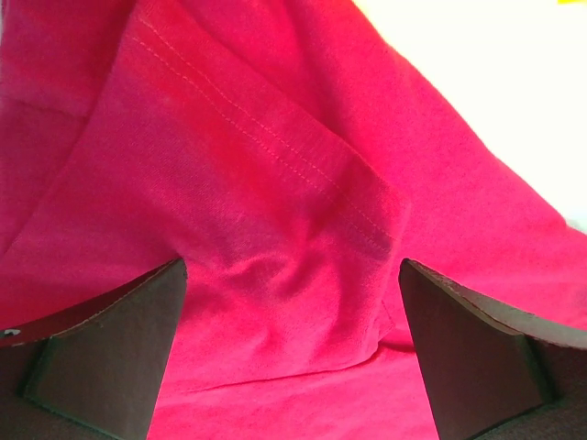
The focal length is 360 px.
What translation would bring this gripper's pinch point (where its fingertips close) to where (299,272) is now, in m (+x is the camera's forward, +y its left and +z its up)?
(0.023, -0.005, -0.005)

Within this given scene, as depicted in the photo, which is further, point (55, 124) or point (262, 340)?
point (262, 340)

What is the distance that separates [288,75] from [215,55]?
2.9 cm

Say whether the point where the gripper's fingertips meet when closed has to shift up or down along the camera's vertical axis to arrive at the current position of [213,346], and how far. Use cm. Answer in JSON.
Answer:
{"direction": "down", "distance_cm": 4.1}

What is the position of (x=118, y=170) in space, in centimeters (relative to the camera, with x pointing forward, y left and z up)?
(13.1, 6.4, 2.1)

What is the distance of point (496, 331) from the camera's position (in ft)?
0.25

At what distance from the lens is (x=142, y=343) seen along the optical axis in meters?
0.11

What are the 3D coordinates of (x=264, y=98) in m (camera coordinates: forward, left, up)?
(0.141, 0.011, 0.051)

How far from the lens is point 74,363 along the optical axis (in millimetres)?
75

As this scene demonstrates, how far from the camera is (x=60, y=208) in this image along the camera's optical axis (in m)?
0.13

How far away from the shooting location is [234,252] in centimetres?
15.4

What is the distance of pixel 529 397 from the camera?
0.216 ft

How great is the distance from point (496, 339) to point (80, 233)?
140mm

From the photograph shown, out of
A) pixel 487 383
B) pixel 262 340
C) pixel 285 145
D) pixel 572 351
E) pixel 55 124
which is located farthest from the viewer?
pixel 262 340

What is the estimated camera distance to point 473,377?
0.09 metres

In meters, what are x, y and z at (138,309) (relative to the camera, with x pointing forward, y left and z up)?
(0.104, 0.045, -0.024)

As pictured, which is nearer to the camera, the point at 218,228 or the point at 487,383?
the point at 487,383

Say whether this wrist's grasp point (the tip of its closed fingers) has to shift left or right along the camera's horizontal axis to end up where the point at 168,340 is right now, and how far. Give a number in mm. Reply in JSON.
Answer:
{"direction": "left", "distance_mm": 43}

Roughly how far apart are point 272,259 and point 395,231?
2.39 inches

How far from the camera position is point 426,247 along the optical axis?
199 mm

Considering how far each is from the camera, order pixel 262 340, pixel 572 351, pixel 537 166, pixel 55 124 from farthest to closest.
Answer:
1. pixel 537 166
2. pixel 262 340
3. pixel 55 124
4. pixel 572 351

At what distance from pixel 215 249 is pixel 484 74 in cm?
16.2

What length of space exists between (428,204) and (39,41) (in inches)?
6.95

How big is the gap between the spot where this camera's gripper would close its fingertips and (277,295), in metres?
0.03

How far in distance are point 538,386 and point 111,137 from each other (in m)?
0.14

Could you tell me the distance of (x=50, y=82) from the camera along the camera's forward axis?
0.12 m

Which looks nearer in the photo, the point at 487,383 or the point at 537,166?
the point at 487,383
